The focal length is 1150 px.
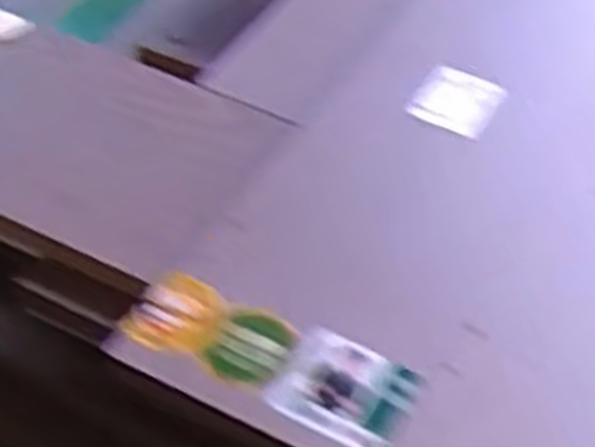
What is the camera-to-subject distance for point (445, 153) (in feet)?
2.431

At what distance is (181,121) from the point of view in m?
0.775

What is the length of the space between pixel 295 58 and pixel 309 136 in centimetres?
9.6

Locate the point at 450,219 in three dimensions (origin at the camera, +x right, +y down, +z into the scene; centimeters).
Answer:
(9.1, -0.2, 69.1)

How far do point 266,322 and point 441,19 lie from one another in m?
0.334

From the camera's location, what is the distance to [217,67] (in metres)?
0.852

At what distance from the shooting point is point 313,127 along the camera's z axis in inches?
29.90

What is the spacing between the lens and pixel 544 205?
2.325 ft

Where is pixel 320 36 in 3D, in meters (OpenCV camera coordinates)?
(0.017, -0.135, 0.848)

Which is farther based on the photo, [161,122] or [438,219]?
[161,122]

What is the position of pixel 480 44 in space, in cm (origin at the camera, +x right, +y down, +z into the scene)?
(12.9, -12.7, 83.2)

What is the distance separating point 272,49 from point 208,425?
0.294m

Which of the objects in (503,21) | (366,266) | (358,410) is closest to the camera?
(358,410)

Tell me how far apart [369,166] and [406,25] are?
17.4 cm

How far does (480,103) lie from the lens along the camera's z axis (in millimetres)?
788

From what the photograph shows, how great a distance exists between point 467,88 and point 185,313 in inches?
11.52

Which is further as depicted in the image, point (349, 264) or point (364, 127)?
point (364, 127)

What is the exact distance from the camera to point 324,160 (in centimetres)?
73.2

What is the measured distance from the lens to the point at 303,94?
0.786 meters

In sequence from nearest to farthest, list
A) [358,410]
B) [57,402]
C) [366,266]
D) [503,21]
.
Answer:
[358,410] < [366,266] < [57,402] < [503,21]

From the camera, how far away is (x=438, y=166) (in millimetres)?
730

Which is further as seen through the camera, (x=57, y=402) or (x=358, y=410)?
(x=57, y=402)

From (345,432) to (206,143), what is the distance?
257mm
